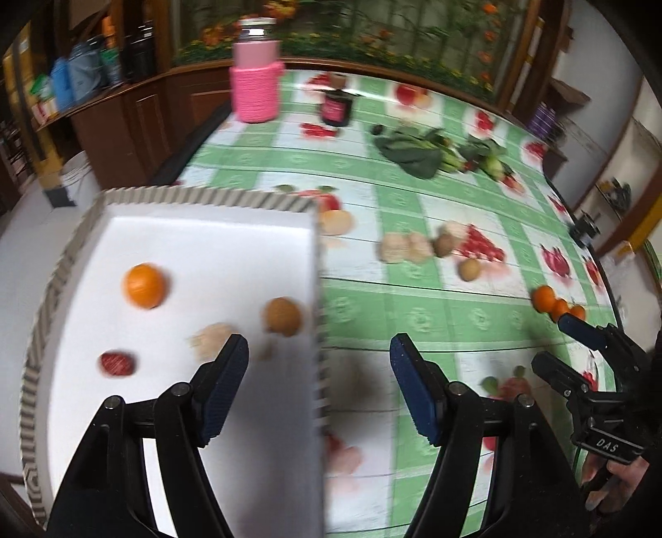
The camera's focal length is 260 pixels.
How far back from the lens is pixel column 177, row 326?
roughly 16.5 centimeters
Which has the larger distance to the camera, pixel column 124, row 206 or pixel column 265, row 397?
pixel column 124, row 206
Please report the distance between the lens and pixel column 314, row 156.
roughly 31.7 centimeters
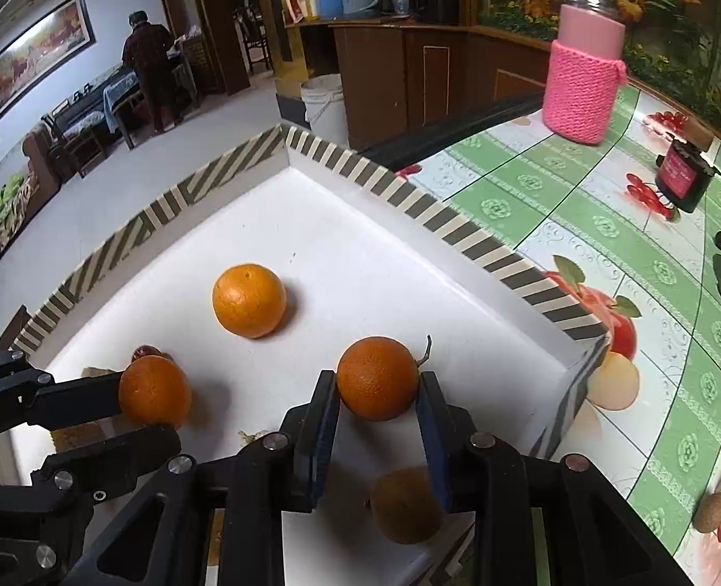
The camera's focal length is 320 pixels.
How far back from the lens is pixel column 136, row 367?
roughly 9.7 centimeters
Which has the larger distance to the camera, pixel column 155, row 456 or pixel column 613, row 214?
pixel column 613, row 214
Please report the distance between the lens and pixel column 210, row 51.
roughly 238.4 centimeters
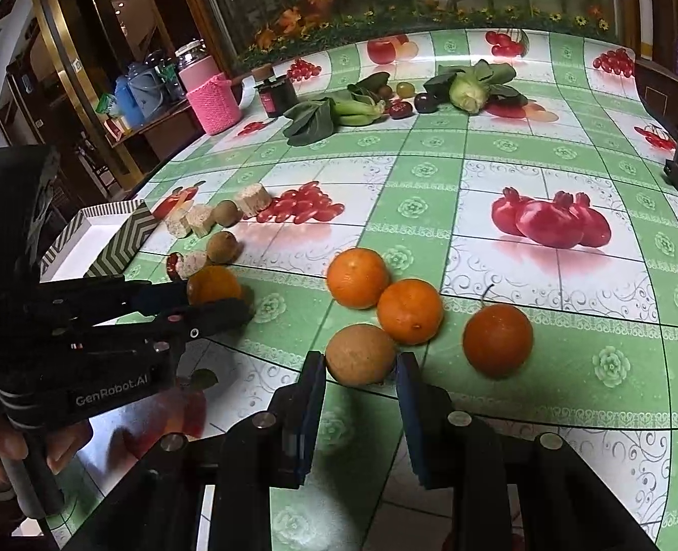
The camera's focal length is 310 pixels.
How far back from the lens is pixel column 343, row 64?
roughly 48.1 centimeters
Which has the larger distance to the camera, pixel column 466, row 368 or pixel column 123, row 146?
pixel column 123, row 146
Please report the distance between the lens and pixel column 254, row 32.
roughly 109.8 centimeters
